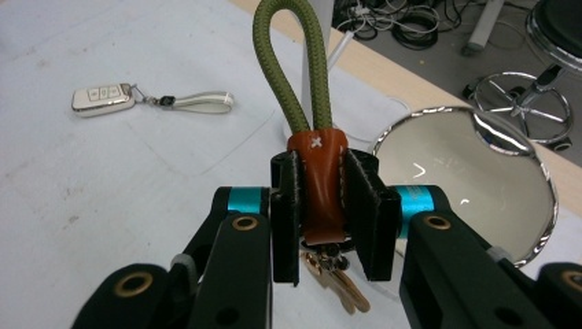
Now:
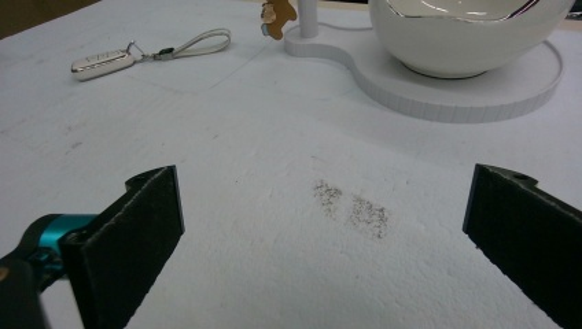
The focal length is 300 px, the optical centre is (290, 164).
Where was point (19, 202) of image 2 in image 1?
[23, 282]
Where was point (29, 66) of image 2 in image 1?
[30, 68]
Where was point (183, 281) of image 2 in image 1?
out of view
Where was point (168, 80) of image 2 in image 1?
[164, 145]
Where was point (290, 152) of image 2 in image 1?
hidden
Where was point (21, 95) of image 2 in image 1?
[23, 119]
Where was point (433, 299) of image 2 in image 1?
out of view
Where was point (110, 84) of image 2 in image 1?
[109, 132]
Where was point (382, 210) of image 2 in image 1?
out of view
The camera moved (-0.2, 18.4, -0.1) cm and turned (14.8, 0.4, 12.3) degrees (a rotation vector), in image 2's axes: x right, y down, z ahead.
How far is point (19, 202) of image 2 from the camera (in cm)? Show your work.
Match in image 1: (23, 282)
Lens distortion: small
Corrected for the turn = (23, 282) rotated by (-14.8, -0.4, -12.3) degrees = (15, 455)
Shift in y = 455 - 202 = 253 px
Pixels from centre = 455 - 164 = 291 px
Depth = (focal length * move down - pixels from centre * move ahead) / shift = (300 * 18.4 - 291 * (-0.1)) / 253 = (5520 - (-29.1)) / 253 = 5549.1 / 253 = 21.9 cm
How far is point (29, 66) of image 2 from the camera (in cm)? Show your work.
Match in image 1: (30, 68)
Lens distortion: small
Corrected for the turn = (30, 68) rotated by (-14.8, -0.4, -12.3) degrees = (27, 203)
Shift in y = 203 - 66 = 137 px
Pixels from centre = 203 - 164 = 39 px
Depth = (focal length * move down - pixels from centre * move ahead) / shift = (300 * 18.4 - 39 * (-0.1)) / 137 = (5520 - (-3.9)) / 137 = 5523.9 / 137 = 40.3 cm
